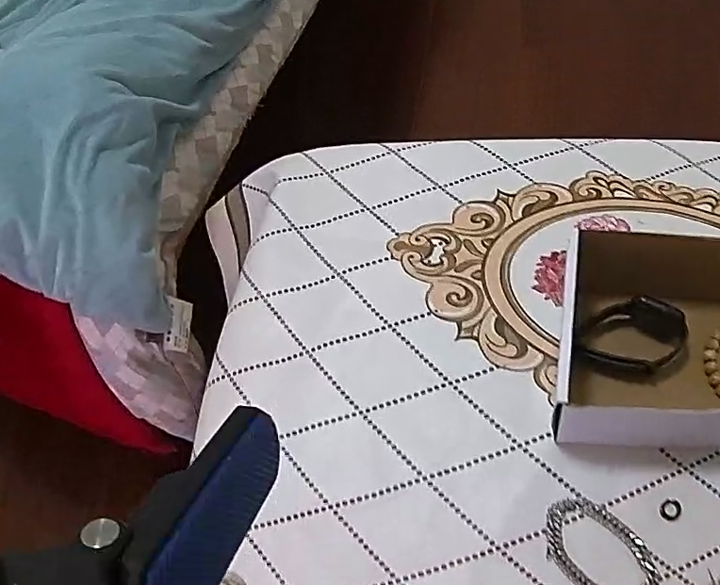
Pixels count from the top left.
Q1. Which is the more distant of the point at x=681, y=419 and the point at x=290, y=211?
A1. the point at x=290, y=211

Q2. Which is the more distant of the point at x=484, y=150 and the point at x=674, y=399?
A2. the point at x=484, y=150

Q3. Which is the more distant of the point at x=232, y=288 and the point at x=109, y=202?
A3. the point at x=232, y=288

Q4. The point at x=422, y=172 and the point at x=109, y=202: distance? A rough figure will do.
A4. roughly 272 mm

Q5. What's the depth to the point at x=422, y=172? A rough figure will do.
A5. roughly 497 mm

